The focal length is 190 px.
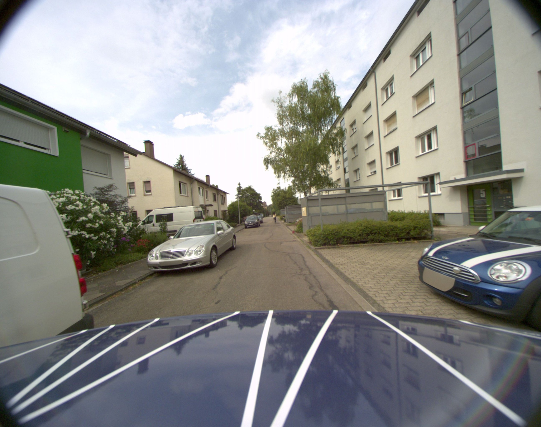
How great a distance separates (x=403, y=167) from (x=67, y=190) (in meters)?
19.7

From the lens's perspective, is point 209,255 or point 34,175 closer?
point 209,255

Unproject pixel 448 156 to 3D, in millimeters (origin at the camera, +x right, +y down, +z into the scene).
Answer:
(9987, -3324, 10755)

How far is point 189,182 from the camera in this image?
21494mm

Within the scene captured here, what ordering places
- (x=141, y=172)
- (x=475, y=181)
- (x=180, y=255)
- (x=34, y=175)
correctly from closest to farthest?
(x=180, y=255), (x=34, y=175), (x=475, y=181), (x=141, y=172)

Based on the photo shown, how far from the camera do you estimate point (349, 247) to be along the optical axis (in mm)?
7496

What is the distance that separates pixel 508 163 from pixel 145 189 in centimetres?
2422

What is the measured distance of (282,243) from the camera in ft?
33.8

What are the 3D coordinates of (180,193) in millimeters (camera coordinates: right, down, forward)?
(-10212, -2502, 21222)

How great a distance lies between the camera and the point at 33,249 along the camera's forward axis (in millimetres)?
1555

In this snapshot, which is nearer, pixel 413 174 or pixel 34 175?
pixel 34 175

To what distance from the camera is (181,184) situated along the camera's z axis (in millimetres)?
19738

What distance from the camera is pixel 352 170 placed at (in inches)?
923

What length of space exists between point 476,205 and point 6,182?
2000 cm

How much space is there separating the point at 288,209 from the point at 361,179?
1001 centimetres

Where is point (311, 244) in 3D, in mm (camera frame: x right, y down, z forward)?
(1641, 1191, 7791)

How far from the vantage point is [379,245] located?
777cm

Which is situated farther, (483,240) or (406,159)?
(406,159)

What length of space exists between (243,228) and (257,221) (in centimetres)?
247

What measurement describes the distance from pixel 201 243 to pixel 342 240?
5.23 meters

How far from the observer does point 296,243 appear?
10020 mm

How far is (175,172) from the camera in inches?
729

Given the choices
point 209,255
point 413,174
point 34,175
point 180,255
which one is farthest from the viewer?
point 413,174
